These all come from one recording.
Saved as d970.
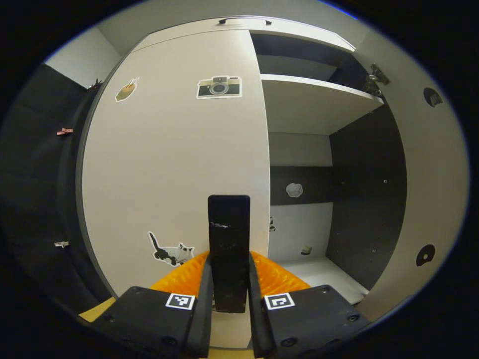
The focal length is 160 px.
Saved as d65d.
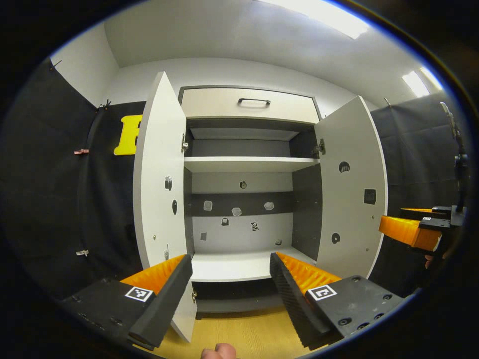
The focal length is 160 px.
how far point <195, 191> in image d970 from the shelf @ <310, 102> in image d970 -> Somewhere around 10.8 inches.
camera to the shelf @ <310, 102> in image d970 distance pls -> Estimated at 9.9 inches.
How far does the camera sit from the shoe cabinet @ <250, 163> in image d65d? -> 20.8 inches, roughly.
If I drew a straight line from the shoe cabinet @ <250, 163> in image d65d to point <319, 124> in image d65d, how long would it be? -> Roughly 11.8 inches in a straight line.
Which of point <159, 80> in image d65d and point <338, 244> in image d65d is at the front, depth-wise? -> That's point <159, 80> in image d65d.
